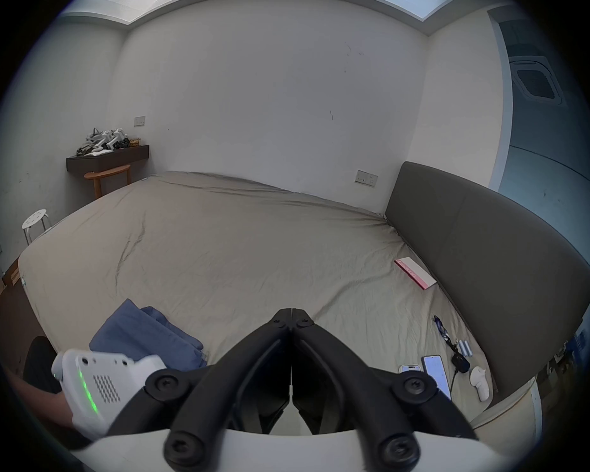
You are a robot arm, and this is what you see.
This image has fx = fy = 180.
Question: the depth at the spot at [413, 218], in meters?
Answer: The spot at [413, 218] sits about 0.993 meters away.

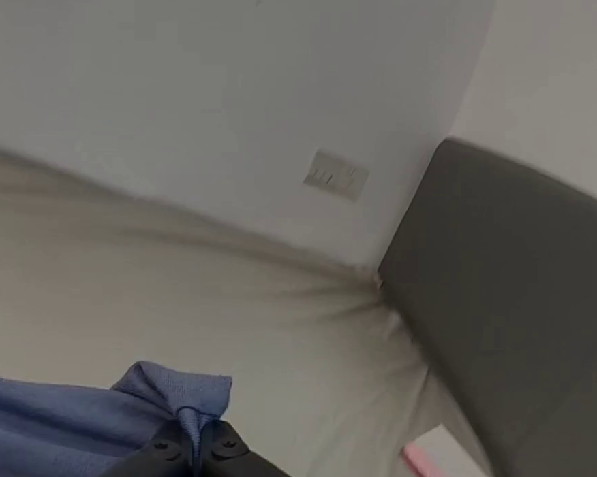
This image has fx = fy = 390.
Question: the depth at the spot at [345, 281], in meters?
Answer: The spot at [345, 281] sits about 1.115 meters away.

